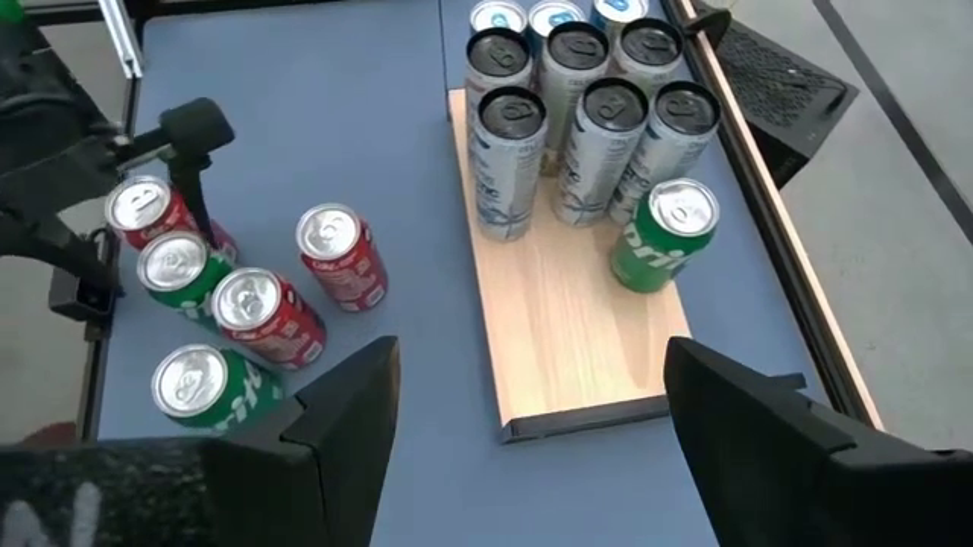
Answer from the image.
Input: Does the red cola can @ <146, 211> lie within pixel columns 0 to width / 2?
Output: yes
Input: Suppose a toy car drives from the red cola can @ <146, 211> straight to the photo's right side. Does it have to cross the middle of the photo?
Output: yes
